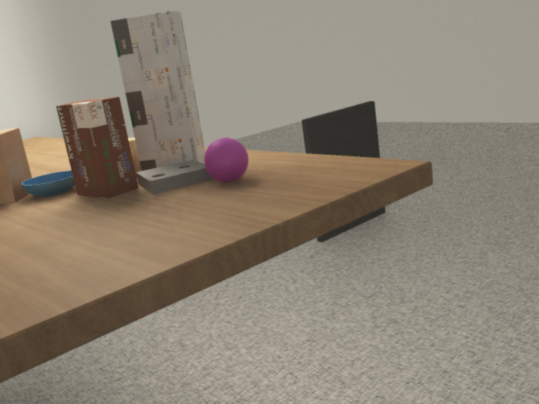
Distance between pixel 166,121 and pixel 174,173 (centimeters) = 11.4
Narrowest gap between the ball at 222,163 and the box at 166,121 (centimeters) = 8.5
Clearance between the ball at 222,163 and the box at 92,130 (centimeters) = 10.5
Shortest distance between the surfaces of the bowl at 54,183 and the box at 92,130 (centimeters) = 2.0
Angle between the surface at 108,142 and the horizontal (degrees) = 90
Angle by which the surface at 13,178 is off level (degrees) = 90
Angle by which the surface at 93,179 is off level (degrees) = 90
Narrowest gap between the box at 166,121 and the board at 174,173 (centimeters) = 0.4
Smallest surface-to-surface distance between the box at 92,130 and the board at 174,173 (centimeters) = 0.5
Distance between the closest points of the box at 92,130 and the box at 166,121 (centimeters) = 5.4
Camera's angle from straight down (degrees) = 75
